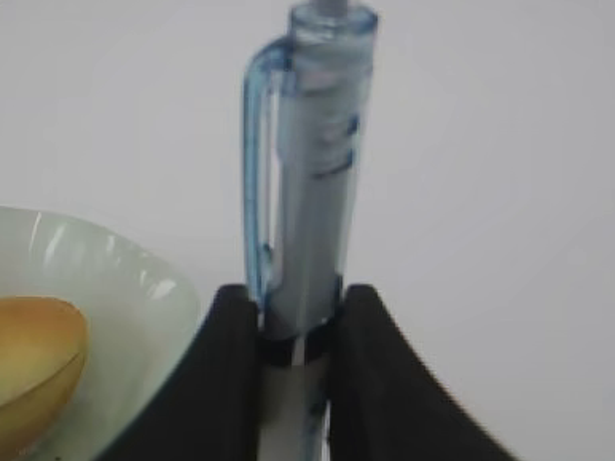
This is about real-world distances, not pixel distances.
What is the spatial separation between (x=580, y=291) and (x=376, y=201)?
0.417 feet

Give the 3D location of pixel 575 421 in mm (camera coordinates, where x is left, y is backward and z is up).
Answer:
(-118, -360, -83)

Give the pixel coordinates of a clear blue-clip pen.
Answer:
(313, 142)

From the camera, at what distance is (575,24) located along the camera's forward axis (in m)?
0.721

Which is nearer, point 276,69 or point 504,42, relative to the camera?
point 276,69

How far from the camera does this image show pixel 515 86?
0.616 m

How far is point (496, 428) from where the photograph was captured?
1.169 feet

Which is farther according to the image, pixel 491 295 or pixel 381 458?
pixel 491 295

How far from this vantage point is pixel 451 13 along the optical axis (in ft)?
2.394

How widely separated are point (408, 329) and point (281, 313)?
29.7 centimetres

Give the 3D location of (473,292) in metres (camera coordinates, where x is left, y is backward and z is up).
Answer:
(-0.089, -0.424, -0.033)

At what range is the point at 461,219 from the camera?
47.5 cm

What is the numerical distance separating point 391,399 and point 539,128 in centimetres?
51.3

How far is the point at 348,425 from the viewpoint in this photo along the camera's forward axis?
9.9 cm

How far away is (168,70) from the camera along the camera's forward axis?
60.9 centimetres

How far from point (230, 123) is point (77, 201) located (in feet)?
0.421

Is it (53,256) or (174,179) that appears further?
(174,179)

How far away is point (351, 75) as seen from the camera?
0.091m
